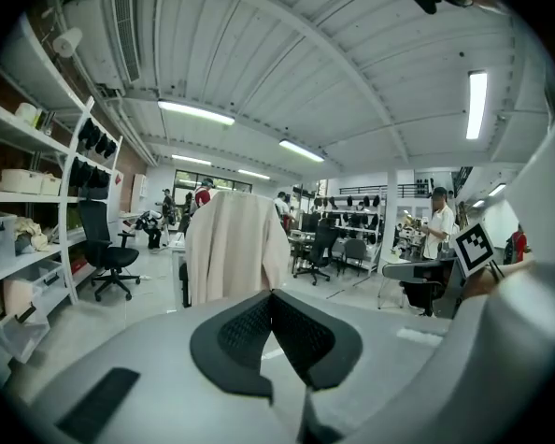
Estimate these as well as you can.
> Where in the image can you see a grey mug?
I can't spot any grey mug.
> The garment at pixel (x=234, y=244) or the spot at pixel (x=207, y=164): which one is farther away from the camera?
Measured from the camera, the farther of the garment at pixel (x=234, y=244) and the spot at pixel (x=207, y=164) is the spot at pixel (x=207, y=164).
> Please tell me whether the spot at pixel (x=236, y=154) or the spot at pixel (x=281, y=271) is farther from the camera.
Between the spot at pixel (x=236, y=154) and the spot at pixel (x=281, y=271), the object deeper in the scene is the spot at pixel (x=236, y=154).
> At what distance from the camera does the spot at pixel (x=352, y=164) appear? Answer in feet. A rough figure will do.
Measured from the camera, the spot at pixel (x=352, y=164) is 13 feet away.
